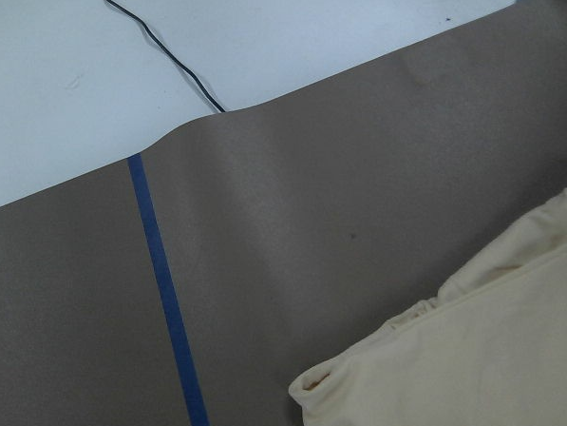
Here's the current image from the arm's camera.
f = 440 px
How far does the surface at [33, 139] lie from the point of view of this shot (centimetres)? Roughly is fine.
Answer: 47
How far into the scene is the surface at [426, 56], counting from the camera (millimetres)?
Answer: 308
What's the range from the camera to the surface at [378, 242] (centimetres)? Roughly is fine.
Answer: 27
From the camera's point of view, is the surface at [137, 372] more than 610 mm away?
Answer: No
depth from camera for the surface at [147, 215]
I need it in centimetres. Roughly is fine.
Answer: 30
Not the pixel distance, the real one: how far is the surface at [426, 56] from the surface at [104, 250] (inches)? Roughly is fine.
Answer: 10
